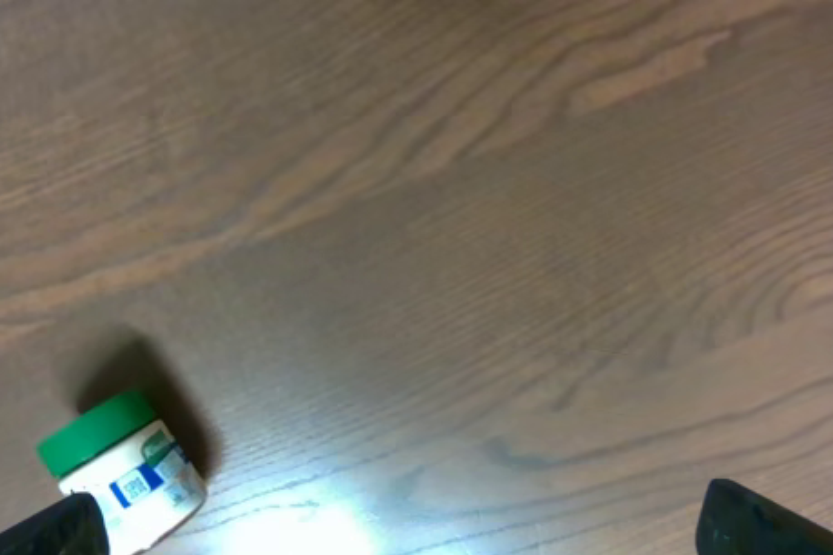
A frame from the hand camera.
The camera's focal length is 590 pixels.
[request] Which edge of the jar, left or right as the camera sees it, should a person grab to hold it at the end nearest the gripper?
[reply] right
[request] From the camera's view, if a tape measure were pulled out from the green lid to reach the gripper, which way would it extend, right or left?
[reply] right
